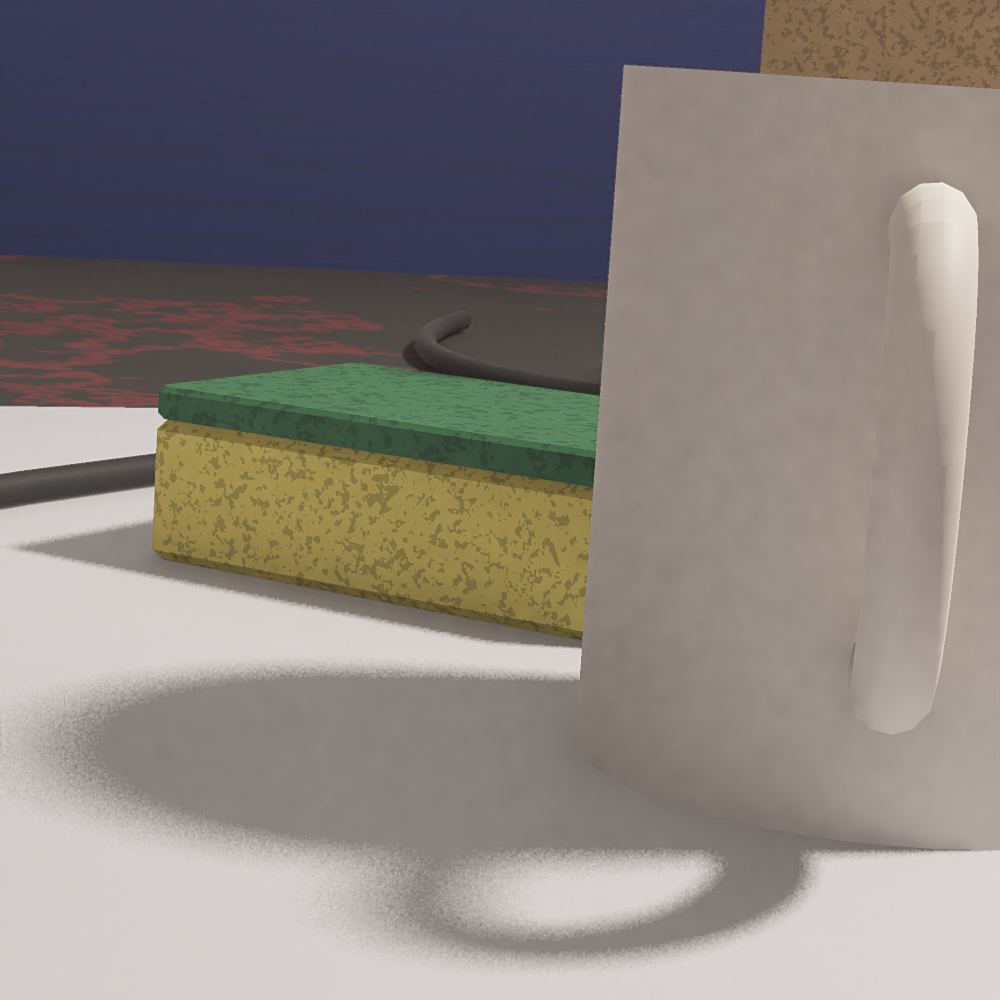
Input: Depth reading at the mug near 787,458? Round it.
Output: approximately 32cm
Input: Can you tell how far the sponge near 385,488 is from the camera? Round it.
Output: approximately 44cm
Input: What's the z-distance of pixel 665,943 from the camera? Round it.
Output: approximately 28cm
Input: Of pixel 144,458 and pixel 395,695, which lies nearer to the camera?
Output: pixel 395,695
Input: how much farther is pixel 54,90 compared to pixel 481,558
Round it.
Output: approximately 65cm
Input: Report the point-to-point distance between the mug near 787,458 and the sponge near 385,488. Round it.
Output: approximately 13cm
